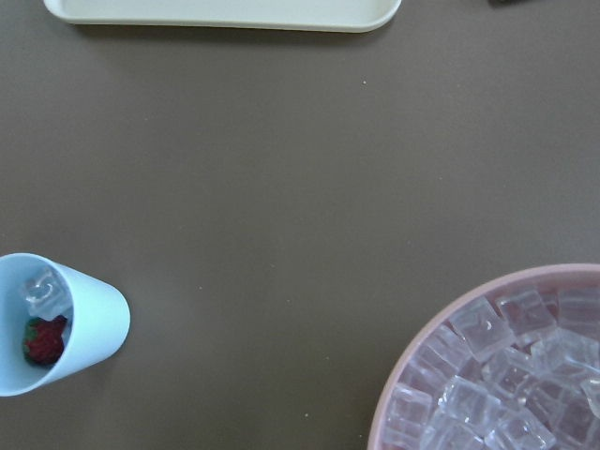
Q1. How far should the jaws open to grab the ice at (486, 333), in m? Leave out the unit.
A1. 0.021

